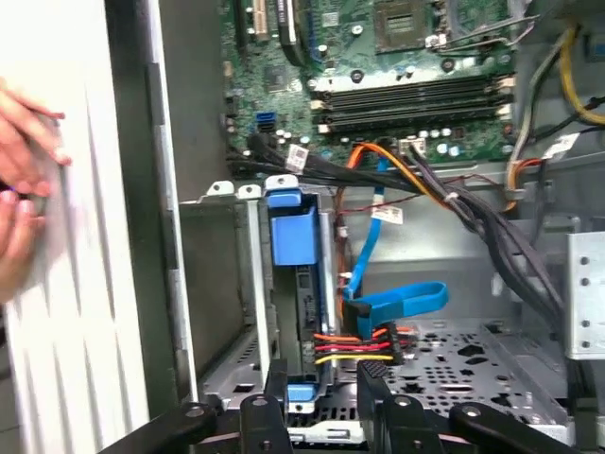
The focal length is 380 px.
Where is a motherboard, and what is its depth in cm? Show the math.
Location: (326, 76)
Opposite edges: (225, 82), (513, 82)
Span in the image = 513 - 225 = 288 px
Real span ≈ 24.2 cm
Distance = focal length · real span / span in the image = 380 · 24.2 / 288 = 31.9 cm
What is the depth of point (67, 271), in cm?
41.1
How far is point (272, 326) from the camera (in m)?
0.216
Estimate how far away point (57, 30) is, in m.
0.390
